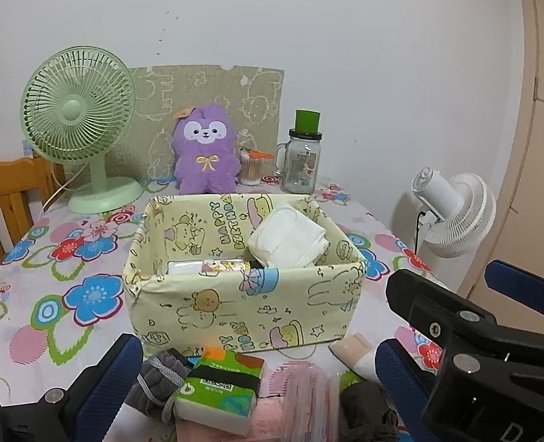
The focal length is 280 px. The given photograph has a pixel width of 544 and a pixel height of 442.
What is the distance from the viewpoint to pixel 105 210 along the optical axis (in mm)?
477

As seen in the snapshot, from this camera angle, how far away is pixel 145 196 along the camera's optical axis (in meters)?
0.553

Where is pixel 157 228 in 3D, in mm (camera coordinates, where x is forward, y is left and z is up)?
(293, 126, -6)

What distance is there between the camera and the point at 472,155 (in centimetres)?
88.8

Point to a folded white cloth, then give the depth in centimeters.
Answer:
(287, 239), 28.7 centimeters

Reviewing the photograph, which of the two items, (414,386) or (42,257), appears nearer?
(414,386)

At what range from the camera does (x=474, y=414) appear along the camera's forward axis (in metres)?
0.041

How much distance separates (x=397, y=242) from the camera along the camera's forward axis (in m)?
0.476

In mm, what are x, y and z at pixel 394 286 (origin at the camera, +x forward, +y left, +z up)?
(109, -52, -26)

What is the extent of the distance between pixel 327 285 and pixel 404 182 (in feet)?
2.551

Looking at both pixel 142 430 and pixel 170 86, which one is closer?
pixel 142 430

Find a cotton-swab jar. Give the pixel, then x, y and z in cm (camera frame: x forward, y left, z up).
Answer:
[253,168], at (63.2, 4.1, 12.0)

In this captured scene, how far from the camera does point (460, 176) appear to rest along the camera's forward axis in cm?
75.2

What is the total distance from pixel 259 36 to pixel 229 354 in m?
0.659

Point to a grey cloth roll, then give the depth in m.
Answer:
[157, 387], 0.169 m

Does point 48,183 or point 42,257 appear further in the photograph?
point 48,183

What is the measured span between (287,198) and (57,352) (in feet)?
1.023

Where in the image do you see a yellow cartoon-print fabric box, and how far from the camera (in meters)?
(237, 307), 0.203 meters

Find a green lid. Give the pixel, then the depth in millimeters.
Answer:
(307, 121), 562 millimeters

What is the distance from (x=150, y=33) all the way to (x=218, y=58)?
0.573 feet

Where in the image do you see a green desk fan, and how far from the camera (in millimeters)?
(81, 129), 368 millimeters

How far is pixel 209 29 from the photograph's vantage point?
533 mm

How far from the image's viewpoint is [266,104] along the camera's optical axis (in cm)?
65.2
